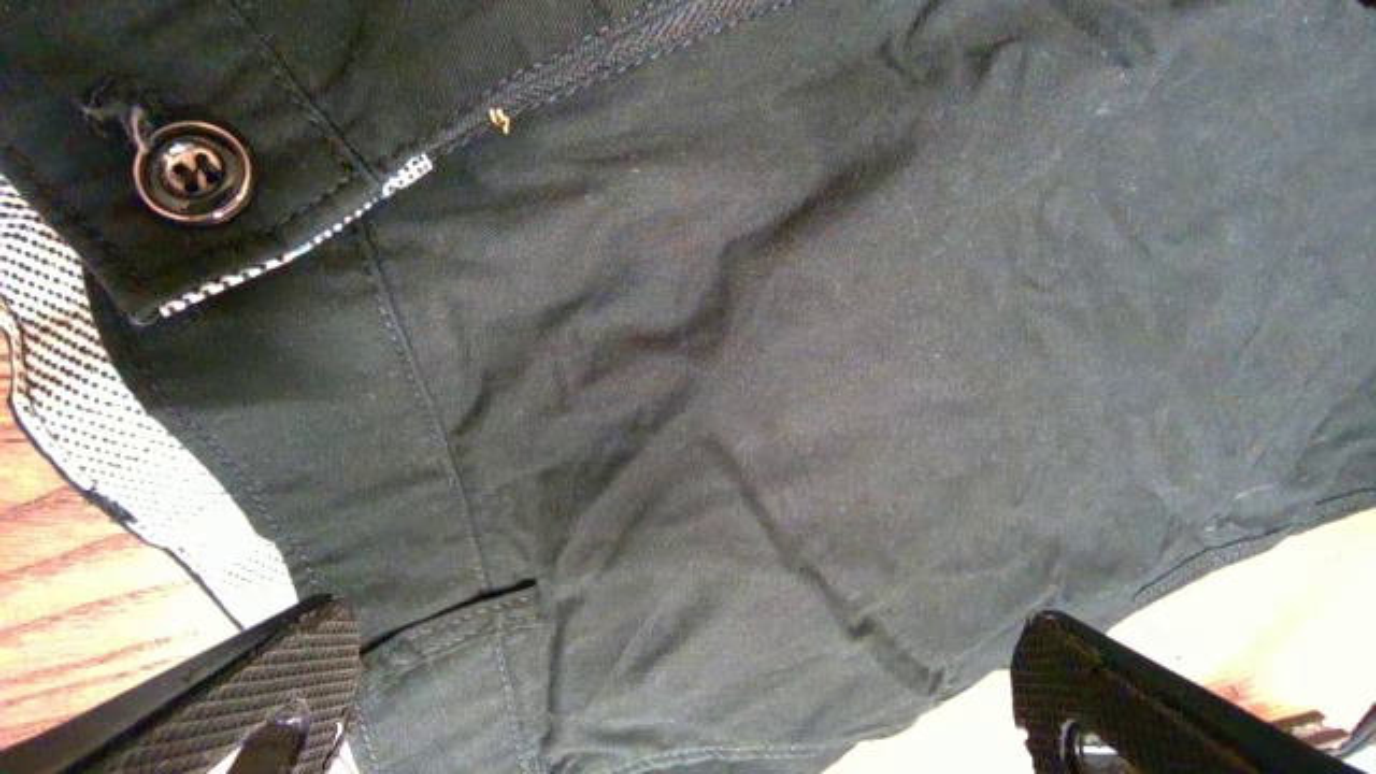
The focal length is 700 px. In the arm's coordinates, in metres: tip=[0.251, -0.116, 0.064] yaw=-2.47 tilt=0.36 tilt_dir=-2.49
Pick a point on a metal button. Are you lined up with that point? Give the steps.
Metal button: at (194, 168)
Where the gripper would land: (569, 393)
Offset right in the image ≈ -0.059 m
Offset up in the image ≈ 0.052 m
Image right, in the arm's axes = (cos(yaw), sin(yaw)) = (cos(-2.47), sin(-2.47)) = (-0.783, -0.622)
Image up, in the arm's axes = (-sin(yaw), cos(yaw)) = (0.622, -0.783)
Move = offset right × image right + offset up × image up = -0.059 × (-0.783, -0.622) + 0.052 × (0.622, -0.783) = (0.079, -0.004) m
New position = tip + move = (0.251, -0.116) + (0.079, -0.004) = (0.330, -0.120) m
Distance to move = √(0.079² + (-0.004)²) = 0.079 m
Lined up (within 0.02 m)? 0.079 ≥ 0.02, so no
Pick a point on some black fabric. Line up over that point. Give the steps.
Black fabric: at (833, 355)
Where the gripper would land: (569, 393)
Offset right in the image ≈ 0.070 m
Offset up in the image ≈ -0.001 m
Image right, in the arm's axes = (cos(yaw), sin(yaw)) = (cos(-2.47), sin(-2.47)) = (-0.783, -0.622)
Image up, in the arm's axes = (-sin(yaw), cos(yaw)) = (0.622, -0.783)
Move = offset right × image right + offset up × image up = 0.070 × (-0.783, -0.622) + (-0.001) × (0.622, -0.783) = (-0.055, -0.043) m
New position = tip + move = (0.251, -0.116) + (-0.055, -0.043) = (0.196, -0.159) m
Distance to move = √((-0.055)² + (-0.043)²) = 0.070 m
Already lined up (within 0.02 m)? 0.070 ≥ 0.02, so no
